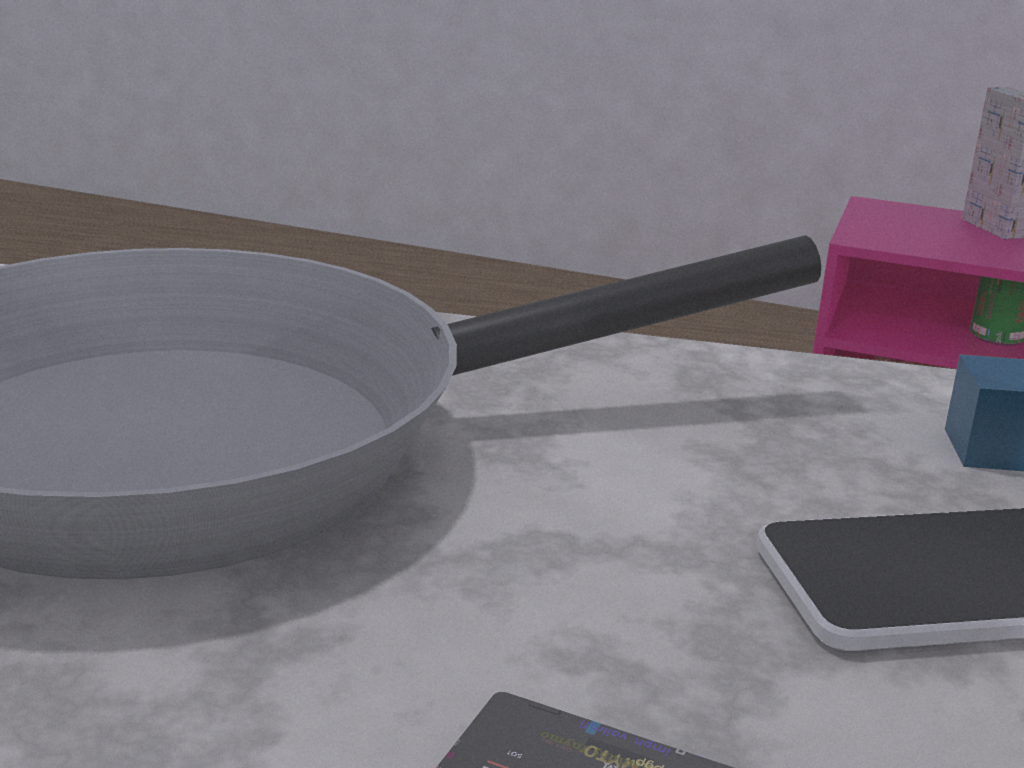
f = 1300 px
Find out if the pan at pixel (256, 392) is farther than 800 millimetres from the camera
no
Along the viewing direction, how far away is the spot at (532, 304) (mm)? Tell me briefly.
549 millimetres or so.
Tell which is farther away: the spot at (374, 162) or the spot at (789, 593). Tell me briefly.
The spot at (374, 162), by depth.
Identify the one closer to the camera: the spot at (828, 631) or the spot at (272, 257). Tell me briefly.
The spot at (828, 631), it seems.
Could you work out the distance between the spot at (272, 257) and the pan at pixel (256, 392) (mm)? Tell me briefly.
75 millimetres
